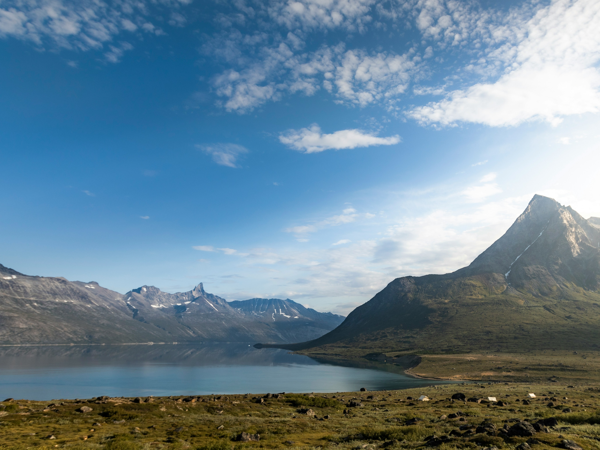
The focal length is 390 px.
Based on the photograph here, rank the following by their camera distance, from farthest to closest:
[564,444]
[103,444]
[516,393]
[516,393] → [103,444] → [564,444]

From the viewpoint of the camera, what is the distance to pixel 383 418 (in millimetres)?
41293

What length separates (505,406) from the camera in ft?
156

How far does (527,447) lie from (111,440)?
2764cm

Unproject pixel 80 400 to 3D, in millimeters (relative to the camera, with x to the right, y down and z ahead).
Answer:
(-27759, 23309, 55274)

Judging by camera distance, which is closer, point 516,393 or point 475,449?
point 475,449

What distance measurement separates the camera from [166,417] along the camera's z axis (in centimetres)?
4376

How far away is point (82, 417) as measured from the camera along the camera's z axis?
1676 inches

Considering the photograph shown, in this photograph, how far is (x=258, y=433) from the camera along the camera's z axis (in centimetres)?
3470

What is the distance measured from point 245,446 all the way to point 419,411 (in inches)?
1070

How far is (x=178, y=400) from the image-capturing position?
56.7 m

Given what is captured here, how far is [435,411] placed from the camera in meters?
44.6

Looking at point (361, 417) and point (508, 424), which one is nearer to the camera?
point (508, 424)

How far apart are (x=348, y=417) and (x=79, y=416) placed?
27.9m

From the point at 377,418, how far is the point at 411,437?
13.9 metres

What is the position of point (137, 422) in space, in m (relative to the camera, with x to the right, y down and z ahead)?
(-15.27, 19.65, 40.66)

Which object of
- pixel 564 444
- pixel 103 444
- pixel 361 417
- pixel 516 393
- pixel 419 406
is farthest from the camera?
pixel 516 393

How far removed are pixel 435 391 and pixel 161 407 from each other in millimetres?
53530

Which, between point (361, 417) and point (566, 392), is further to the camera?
point (566, 392)

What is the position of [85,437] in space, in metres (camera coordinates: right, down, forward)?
(-15.72, 16.37, 32.06)

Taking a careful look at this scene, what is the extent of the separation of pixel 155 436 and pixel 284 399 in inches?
1157

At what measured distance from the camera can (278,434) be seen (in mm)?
33837

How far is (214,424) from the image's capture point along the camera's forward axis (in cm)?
3980
